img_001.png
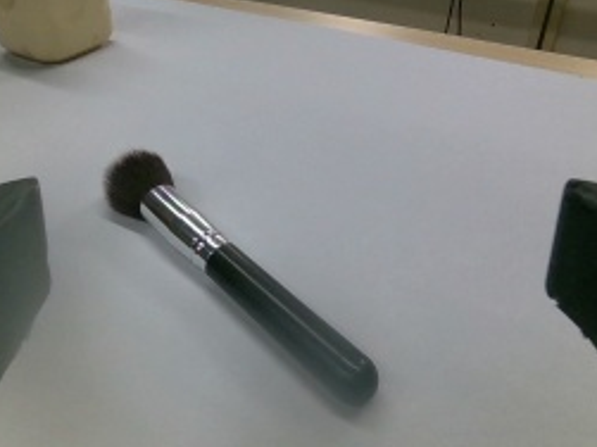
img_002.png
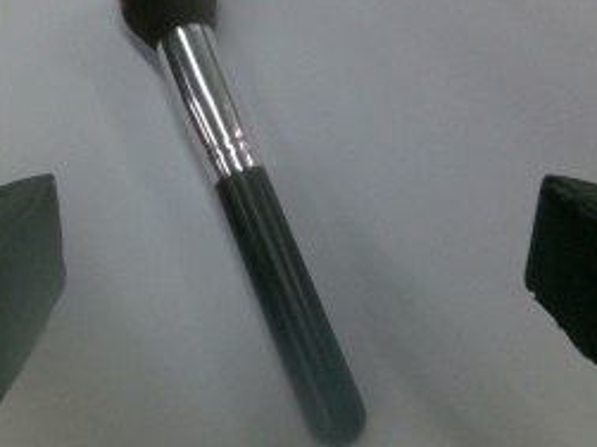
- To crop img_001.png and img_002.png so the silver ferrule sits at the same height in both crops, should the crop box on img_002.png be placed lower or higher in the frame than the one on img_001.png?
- higher
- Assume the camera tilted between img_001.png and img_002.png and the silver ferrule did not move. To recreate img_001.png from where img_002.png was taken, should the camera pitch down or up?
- up
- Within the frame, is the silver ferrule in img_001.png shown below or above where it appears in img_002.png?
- below
